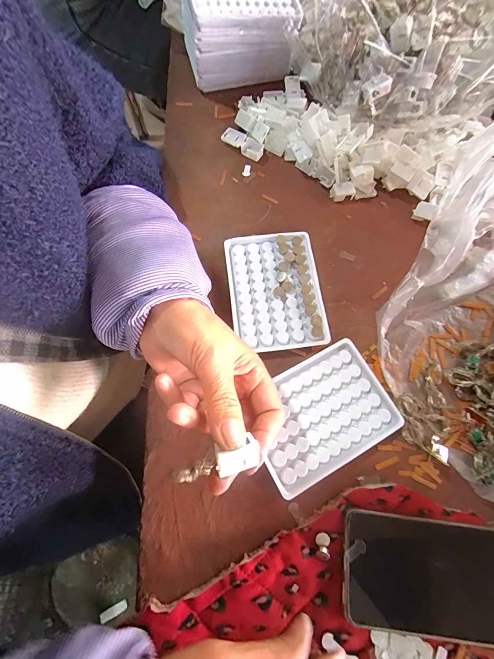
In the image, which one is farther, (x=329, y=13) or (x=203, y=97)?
(x=203, y=97)

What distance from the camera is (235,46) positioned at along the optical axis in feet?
1.203

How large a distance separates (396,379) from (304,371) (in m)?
0.094

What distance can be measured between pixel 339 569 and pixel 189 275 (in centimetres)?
26.7

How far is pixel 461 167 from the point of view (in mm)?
286

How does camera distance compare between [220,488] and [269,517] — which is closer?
[220,488]

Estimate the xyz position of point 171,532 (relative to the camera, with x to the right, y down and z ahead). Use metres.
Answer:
(-0.065, 0.174, 0.251)

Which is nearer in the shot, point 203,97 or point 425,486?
point 425,486

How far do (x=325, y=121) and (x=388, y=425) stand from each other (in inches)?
13.49

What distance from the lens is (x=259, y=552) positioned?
0.241 m

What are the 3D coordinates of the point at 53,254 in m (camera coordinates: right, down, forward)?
(-0.132, -0.051, 0.198)

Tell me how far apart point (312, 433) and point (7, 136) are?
0.298 meters

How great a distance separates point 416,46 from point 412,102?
0.199ft

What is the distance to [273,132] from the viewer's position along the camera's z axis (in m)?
0.371

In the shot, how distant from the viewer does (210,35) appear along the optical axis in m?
0.347

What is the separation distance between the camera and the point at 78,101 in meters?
0.239

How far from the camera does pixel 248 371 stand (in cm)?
22.4

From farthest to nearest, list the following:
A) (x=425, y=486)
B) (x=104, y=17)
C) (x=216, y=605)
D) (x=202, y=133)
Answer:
(x=104, y=17) → (x=202, y=133) → (x=425, y=486) → (x=216, y=605)

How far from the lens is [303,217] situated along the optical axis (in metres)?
0.350

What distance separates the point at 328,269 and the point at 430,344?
0.132m

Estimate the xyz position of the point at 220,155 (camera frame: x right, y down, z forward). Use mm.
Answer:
(-34, -227, 380)

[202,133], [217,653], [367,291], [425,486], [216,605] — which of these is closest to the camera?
[217,653]

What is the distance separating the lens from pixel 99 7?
2.148 ft
